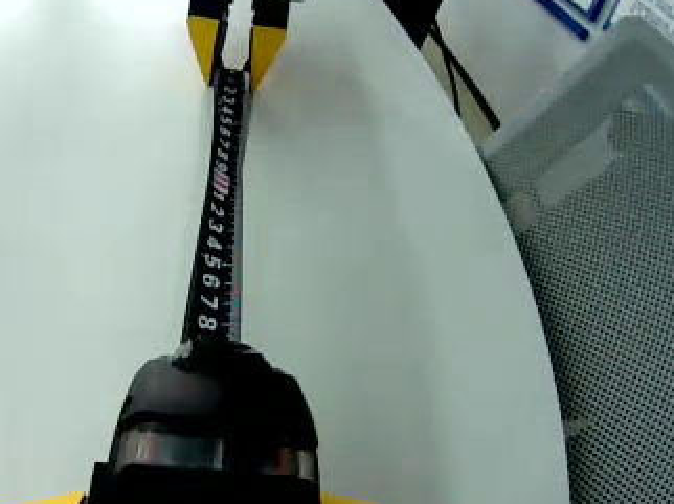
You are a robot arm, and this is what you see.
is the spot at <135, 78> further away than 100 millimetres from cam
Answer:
yes
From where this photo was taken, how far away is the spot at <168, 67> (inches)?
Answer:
About 10.9 inches from the camera.
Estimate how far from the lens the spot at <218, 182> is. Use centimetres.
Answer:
21.0 centimetres or so.
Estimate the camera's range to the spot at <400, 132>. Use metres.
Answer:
About 0.310 metres from the camera.
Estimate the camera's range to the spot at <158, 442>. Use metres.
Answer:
About 0.068 metres.
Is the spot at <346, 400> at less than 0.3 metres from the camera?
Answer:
yes
